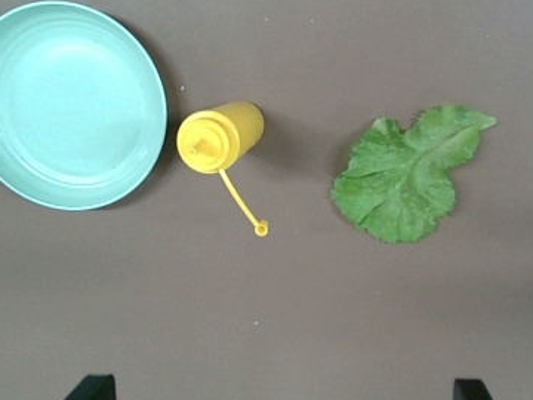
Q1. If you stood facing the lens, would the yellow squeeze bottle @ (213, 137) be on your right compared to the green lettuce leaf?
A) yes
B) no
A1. A

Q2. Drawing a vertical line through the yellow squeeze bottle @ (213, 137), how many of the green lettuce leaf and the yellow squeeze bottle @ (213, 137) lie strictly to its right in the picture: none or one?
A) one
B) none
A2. A

